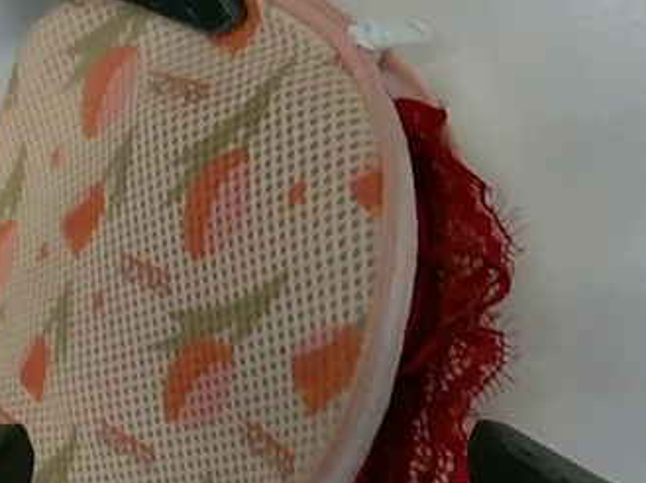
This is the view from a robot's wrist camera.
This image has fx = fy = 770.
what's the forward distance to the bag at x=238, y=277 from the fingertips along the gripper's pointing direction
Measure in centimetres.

5.6 centimetres

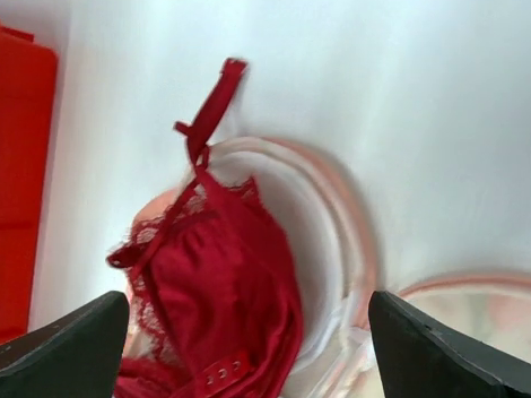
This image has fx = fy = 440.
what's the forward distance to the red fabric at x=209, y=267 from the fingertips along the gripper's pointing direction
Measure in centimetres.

11.1 centimetres

